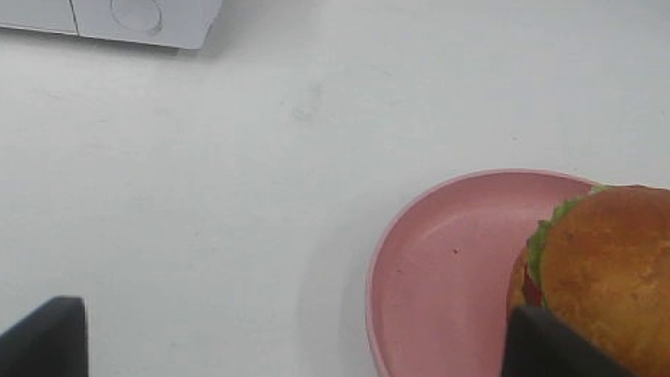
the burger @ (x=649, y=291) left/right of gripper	right
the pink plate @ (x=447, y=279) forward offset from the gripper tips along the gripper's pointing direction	25 cm
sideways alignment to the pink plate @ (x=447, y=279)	9 cm right
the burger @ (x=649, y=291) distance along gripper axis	16 cm
